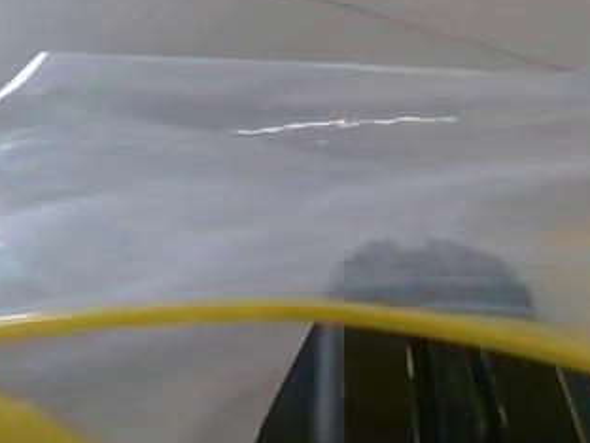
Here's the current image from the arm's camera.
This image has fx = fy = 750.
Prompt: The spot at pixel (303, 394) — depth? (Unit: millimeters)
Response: 69

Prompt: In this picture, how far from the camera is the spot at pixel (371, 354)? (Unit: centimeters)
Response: 7.0

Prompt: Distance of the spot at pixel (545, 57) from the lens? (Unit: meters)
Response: 0.234

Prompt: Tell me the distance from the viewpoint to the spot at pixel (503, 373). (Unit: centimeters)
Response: 6.7

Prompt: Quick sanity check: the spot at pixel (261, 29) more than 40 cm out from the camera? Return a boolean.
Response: false

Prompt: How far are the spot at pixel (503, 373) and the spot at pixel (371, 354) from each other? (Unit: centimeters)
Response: 1.2

